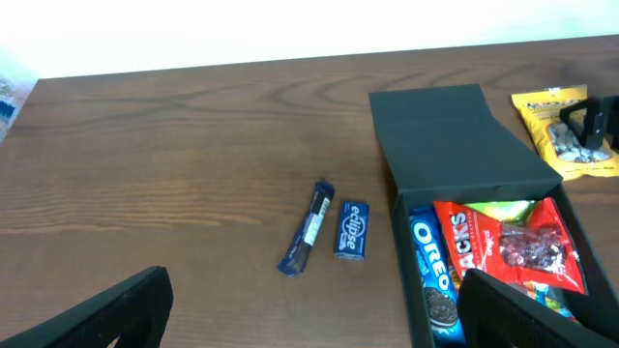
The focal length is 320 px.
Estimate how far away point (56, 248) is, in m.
0.477
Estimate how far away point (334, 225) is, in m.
0.460
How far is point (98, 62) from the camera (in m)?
0.667
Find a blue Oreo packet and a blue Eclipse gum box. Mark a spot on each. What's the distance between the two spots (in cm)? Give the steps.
Blue Oreo packet: pixel (439, 290), depth ≈ 36.5 cm
Blue Eclipse gum box: pixel (355, 209), depth ≈ 44.5 cm
Gap across the image ≈ 12.3 cm
Depth gap = 44.5 - 36.5 = 8.0 cm
Straight-line distance = sqrt(gap across the image^2 + depth gap^2) = sqrt(12.3^2 + 8.0^2) = 14.7 cm
